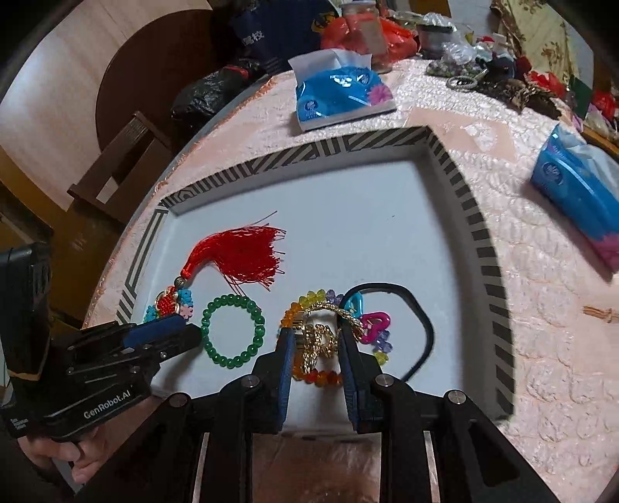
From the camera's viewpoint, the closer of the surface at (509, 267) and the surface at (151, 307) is the surface at (509, 267).
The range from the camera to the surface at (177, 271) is 9.3 in.
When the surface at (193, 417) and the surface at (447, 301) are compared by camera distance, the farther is the surface at (447, 301).
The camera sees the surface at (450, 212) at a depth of 6.1 in.
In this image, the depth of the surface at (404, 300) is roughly 5.7 in.
